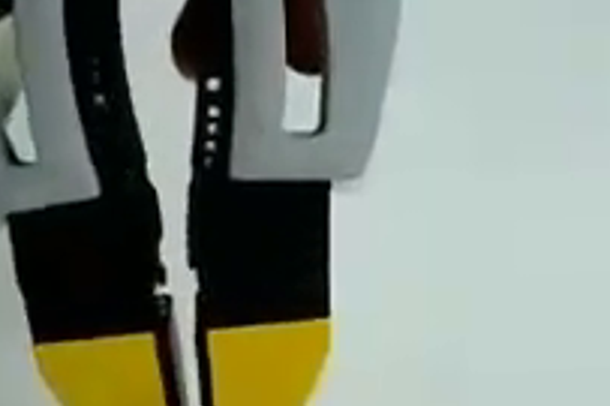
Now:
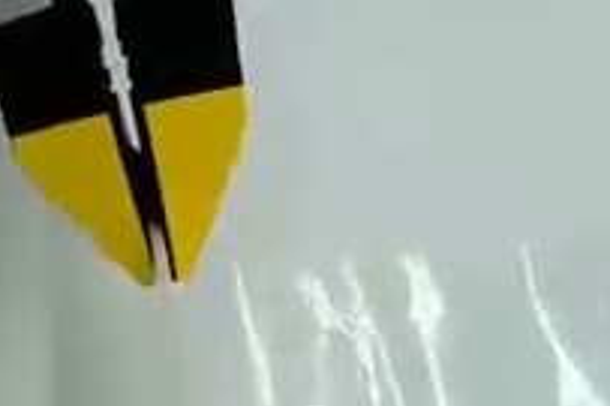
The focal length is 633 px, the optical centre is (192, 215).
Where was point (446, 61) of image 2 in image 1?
[465, 268]
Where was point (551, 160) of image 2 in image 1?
[553, 380]
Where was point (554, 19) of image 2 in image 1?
[574, 226]
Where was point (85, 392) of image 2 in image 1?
out of view
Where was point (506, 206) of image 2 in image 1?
out of view
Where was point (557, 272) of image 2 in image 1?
out of view
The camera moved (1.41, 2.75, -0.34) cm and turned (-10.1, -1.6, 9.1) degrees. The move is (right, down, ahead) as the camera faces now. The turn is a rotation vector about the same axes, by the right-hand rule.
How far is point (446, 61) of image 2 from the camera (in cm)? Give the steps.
Match in image 1: (465, 268)
Lens distortion: too large to triangulate
Estimated depth ≈ 26.9 cm
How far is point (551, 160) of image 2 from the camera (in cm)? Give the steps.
Match in image 1: (553, 380)
Lens distortion: too large to triangulate
Estimated depth ≈ 24.4 cm
